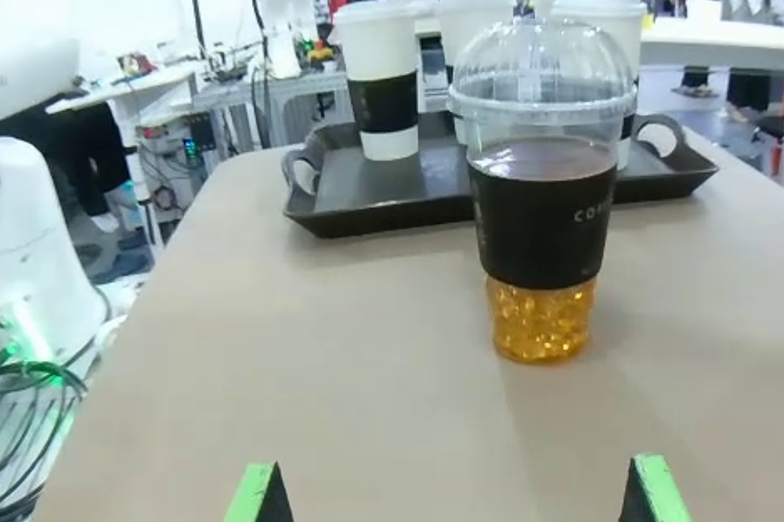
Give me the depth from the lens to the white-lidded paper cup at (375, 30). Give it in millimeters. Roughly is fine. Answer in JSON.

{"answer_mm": 564}

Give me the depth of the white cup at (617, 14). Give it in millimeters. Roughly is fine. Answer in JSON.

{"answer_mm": 481}

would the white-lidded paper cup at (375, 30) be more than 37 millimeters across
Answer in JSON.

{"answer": true}

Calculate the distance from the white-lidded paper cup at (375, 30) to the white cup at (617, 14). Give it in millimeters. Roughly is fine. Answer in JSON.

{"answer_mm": 241}

